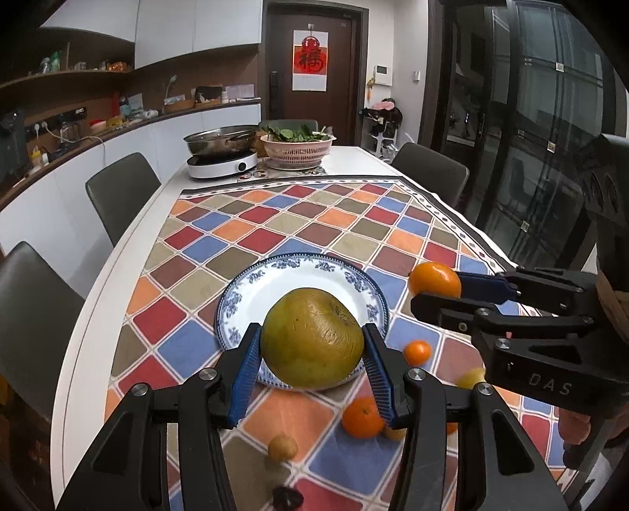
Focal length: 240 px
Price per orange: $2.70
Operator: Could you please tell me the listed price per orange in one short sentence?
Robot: The listed price is $2.70 per orange.
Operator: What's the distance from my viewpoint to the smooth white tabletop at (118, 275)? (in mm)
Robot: 348 mm
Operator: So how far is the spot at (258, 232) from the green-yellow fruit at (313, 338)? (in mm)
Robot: 391 mm
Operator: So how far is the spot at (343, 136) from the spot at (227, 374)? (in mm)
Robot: 2590 mm
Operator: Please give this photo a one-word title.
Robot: Fruit
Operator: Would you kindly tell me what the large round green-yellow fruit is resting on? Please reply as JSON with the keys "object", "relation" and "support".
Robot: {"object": "large green-yellow fruit", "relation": "on", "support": "blue-and-white plate"}
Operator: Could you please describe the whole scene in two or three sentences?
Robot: A black two-fingered gripper with blue pads reaches over a dining table with a colourful checkered covering, where a large green-yellow fruit sits on a blue-and-white plate. Several small orange fruits are scattered nearby, and a basin of leafy greens and a lidded pan stand toward the far end. Grey chairs, white cabinets and a dark door with a red and white hanging are visible in the background.
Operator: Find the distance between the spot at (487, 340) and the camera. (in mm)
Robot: 82 mm
